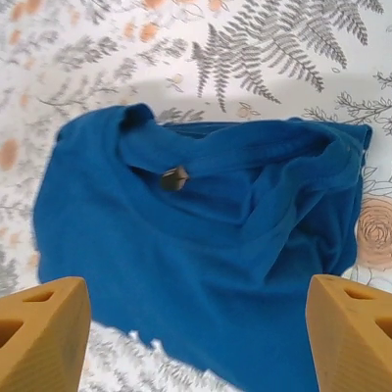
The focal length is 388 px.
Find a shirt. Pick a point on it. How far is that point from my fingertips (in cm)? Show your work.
Where the fingertips would meet: pixel (198, 296), depth ≈ 9.4 cm
Shirt: pixel (205, 246), depth ≈ 20.4 cm
Forward = object depth - fingertip depth = 20.4 - 9.4 = 11.0 cm
Right of the fingertips ≈ 0.4 cm
Down from the fingertips ≈ 1.4 cm
Distance = √(forward² + right² + down²) = √(11.0² + 0.4² + 1.4²) = 11.1 cm
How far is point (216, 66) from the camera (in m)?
0.299
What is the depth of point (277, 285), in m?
0.183
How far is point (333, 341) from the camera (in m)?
0.078
